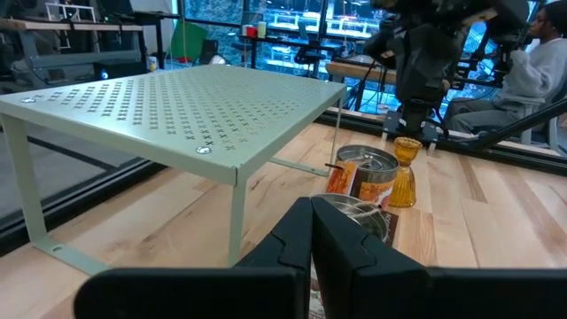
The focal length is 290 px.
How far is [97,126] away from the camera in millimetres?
185

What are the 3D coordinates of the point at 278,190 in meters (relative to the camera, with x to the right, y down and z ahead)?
(-0.010, 0.043, 0.429)

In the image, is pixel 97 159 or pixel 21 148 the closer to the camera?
pixel 21 148

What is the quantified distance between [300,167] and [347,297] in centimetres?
43.6

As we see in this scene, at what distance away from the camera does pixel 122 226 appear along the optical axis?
325mm

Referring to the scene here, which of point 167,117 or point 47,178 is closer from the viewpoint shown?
point 167,117

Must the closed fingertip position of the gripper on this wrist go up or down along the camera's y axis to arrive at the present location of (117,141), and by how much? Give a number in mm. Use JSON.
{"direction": "up", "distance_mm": 32}

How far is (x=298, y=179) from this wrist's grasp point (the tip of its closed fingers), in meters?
0.36

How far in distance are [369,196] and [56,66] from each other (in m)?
3.08

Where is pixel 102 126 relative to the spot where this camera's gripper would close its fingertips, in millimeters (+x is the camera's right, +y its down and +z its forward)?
(-130, -43, 77)

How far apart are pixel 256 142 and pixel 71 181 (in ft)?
7.37

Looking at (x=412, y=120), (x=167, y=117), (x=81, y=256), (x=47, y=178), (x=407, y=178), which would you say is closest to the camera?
(x=167, y=117)

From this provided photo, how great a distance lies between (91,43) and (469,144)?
338.0 centimetres

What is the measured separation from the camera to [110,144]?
17.9cm

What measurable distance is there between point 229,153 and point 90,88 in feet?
0.64

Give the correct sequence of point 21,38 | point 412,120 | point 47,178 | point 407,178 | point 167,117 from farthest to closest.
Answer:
point 21,38 → point 47,178 → point 412,120 → point 407,178 → point 167,117

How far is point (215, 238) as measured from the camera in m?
0.32

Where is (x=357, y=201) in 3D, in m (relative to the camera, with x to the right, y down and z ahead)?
(0.064, 0.035, 0.254)

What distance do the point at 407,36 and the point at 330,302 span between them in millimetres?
340

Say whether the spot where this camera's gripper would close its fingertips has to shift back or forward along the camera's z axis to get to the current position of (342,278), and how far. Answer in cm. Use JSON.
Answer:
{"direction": "back", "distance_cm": 4.3}

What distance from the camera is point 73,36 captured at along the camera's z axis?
2680 mm

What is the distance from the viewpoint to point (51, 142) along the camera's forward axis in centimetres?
239.8

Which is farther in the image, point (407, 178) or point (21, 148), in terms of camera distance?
point (407, 178)

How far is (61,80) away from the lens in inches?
101.78

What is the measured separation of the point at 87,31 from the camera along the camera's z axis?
8.941 feet

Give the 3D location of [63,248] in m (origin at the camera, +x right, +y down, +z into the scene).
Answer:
(-0.223, 0.087, 0.285)

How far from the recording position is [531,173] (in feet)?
1.92
